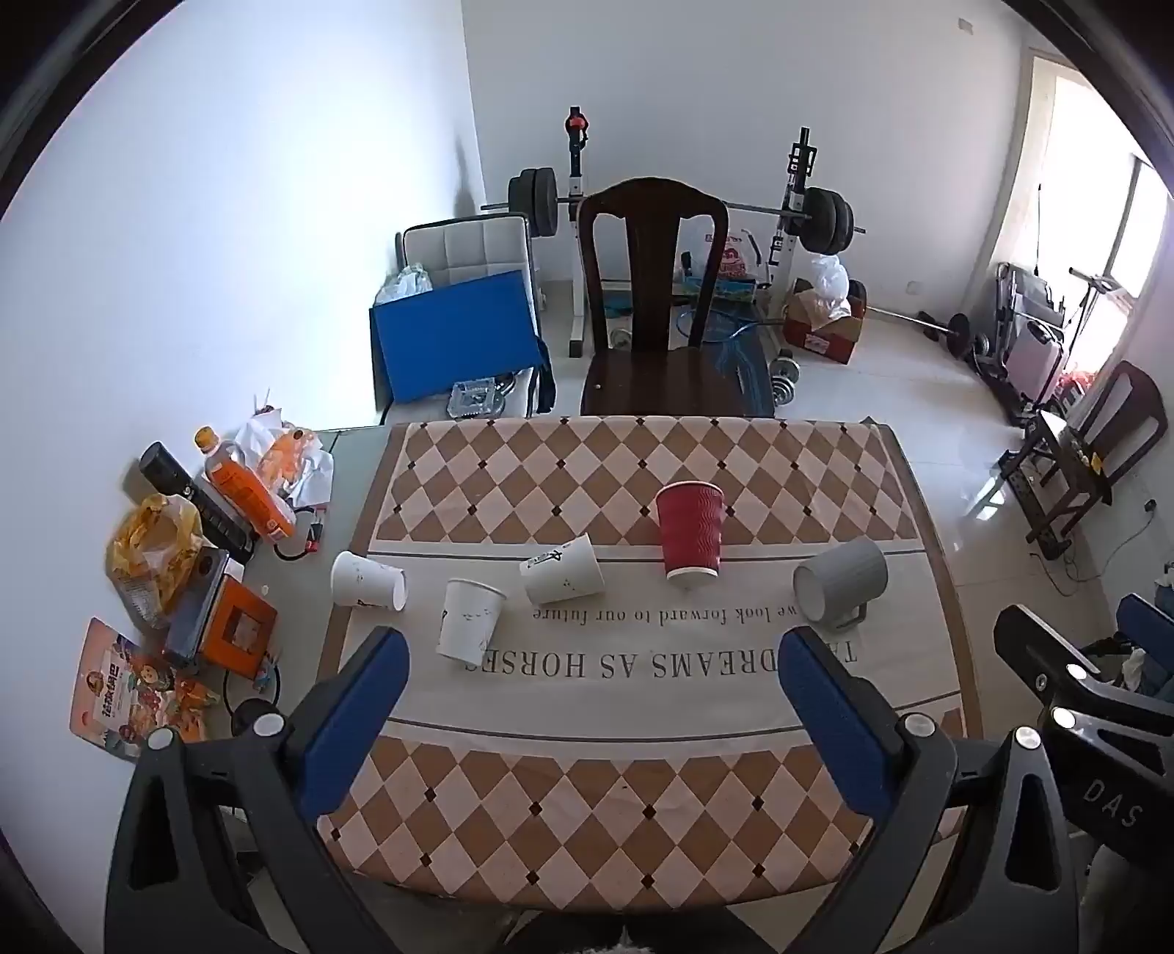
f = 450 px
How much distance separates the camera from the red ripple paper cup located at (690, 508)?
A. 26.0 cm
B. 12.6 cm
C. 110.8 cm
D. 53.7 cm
D.
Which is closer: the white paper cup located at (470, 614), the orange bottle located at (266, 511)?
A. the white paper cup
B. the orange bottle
A.
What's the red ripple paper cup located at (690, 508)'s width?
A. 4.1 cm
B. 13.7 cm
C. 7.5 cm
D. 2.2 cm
C.
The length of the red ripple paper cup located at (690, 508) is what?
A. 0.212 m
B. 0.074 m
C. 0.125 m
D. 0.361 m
C.
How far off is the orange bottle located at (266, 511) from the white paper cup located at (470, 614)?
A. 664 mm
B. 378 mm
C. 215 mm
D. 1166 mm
B.
